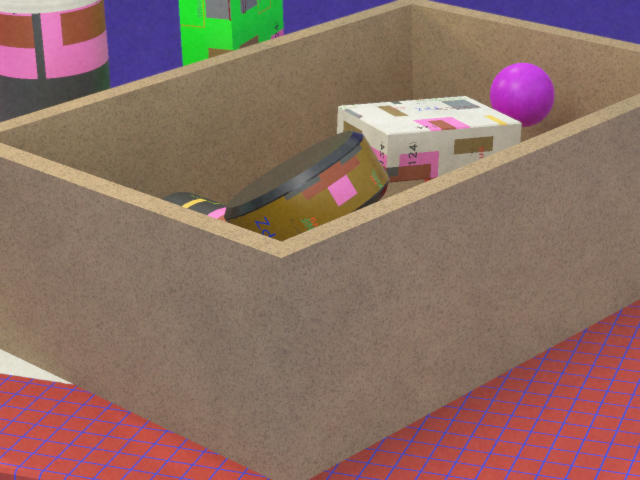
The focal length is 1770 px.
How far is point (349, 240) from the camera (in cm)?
83.0
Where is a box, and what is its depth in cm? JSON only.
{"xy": [429, 134], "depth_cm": 98.0}
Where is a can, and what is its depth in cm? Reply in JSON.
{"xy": [311, 188], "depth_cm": 88.4}
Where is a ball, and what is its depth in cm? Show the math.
Location: (523, 93)
Edge pixels: (497, 76), (550, 109)
Size in the image = √((550 − 497)² + (109 − 76)²) = 62 px
Actual size ≈ 3.9 cm
Distance = focal length × actual size / size in the image = 1770 × 3.9 / 62 = 111.3 cm
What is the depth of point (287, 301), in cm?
80.9
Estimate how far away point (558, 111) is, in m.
1.14
